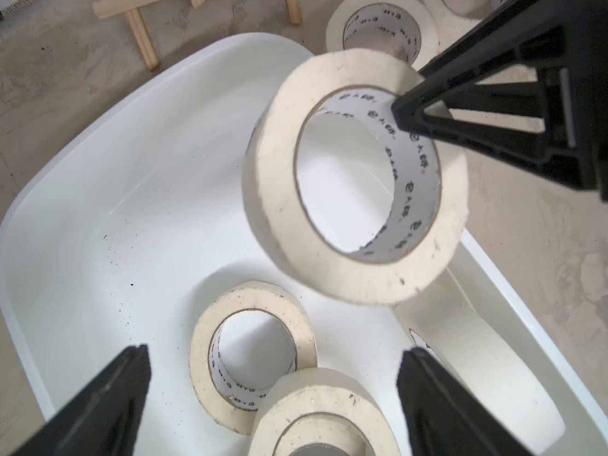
**What is the full left/right, up/down, forward/back move of the jaws toward the flat-lying roll near (510, 389)? Reply in plain English.**
The fingertips need to go 15 cm right, 11 cm down and 6 cm forward.

**Is the pinched cream masking-tape roll near (317, 407) beyond where the jaws end up after a 5.5 cm advance along their pointing direction? (Y/N)**
Y

**Which direction, left or right, aligns the end effector with the pinched cream masking-tape roll near (317, 407)? Reply in plain English.**
Right, as far as I can tell.

